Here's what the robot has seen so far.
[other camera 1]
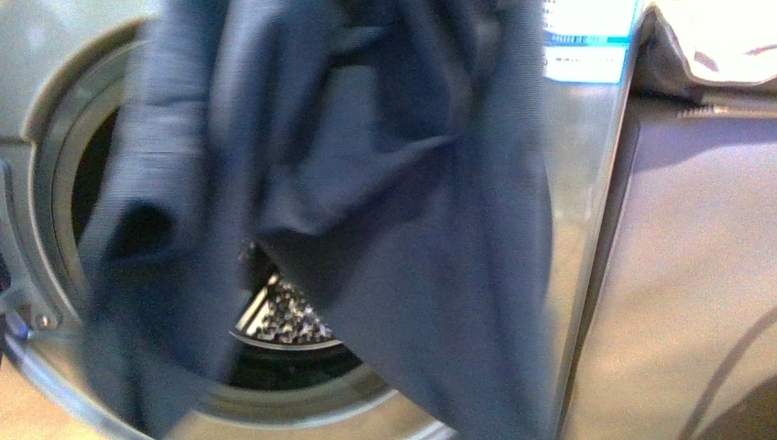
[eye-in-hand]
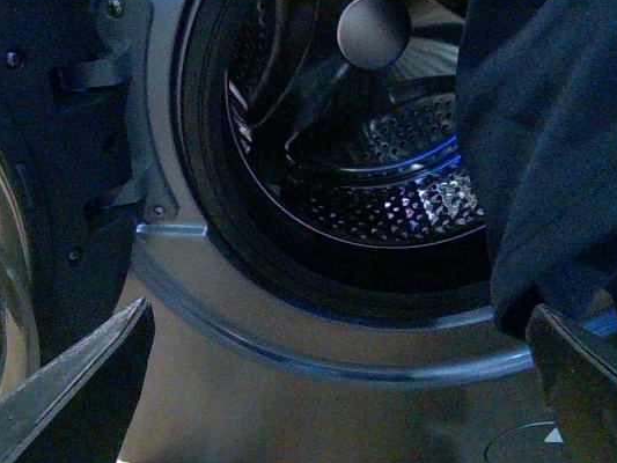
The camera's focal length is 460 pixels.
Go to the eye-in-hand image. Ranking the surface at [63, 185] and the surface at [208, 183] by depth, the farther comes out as the surface at [208, 183].
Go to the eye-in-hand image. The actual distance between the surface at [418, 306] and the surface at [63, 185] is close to 31 centimetres.
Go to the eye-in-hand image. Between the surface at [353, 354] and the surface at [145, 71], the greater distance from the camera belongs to the surface at [353, 354].
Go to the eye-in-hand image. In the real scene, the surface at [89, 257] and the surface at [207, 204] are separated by 10 centimetres, point to point.
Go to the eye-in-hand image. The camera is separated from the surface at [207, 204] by 36 centimetres.
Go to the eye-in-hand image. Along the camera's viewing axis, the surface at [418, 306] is 43 centimetres out.
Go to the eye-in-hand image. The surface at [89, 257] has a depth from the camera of 29 centimetres.
